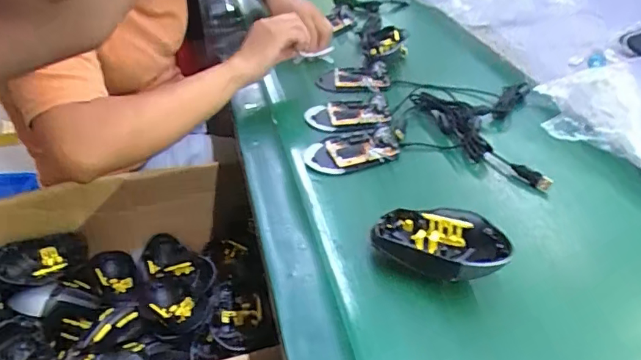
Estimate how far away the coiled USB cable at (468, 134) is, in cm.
61.2
